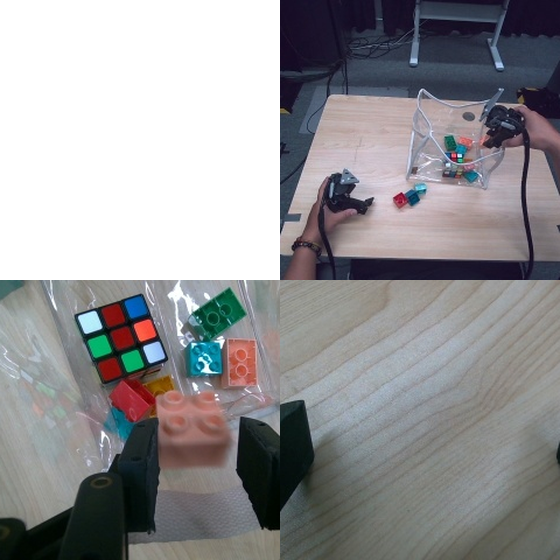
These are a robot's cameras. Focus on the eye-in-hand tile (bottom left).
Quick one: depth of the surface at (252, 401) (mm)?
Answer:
Around 266 mm.
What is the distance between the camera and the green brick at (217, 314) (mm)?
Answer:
Close to 237 mm.
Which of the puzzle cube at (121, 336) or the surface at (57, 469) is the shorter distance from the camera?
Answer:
That's the puzzle cube at (121, 336).
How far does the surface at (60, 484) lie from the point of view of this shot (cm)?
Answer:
The camera is 25.8 cm from the surface at (60, 484).
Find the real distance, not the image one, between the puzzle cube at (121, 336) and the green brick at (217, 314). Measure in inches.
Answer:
Looks like 4.1 in.
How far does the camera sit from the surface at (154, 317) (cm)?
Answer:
25.7 cm from the camera.
